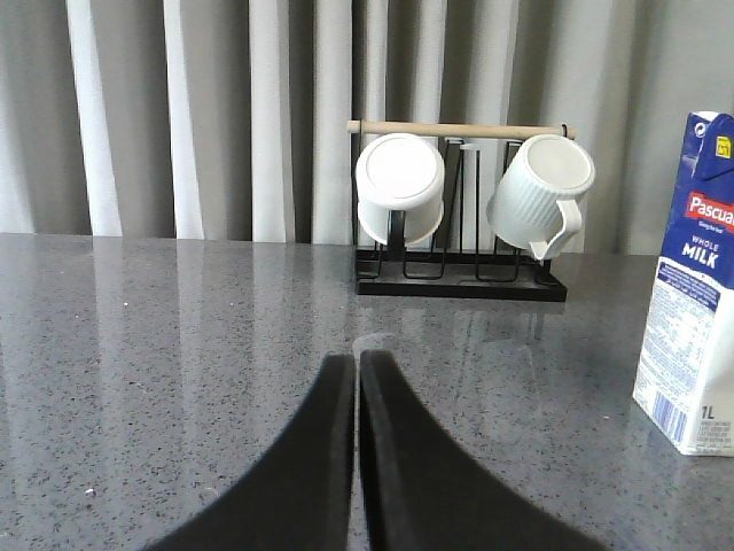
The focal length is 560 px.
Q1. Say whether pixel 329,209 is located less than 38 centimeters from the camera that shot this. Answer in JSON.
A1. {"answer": false}

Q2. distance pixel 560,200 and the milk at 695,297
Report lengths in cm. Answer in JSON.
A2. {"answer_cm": 19.9}

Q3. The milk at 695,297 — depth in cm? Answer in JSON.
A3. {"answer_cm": 34.0}

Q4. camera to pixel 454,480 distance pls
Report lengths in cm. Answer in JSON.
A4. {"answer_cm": 7.0}

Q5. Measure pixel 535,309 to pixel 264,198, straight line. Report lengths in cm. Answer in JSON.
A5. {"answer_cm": 38.9}

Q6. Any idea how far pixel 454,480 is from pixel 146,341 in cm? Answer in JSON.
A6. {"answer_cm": 44.5}

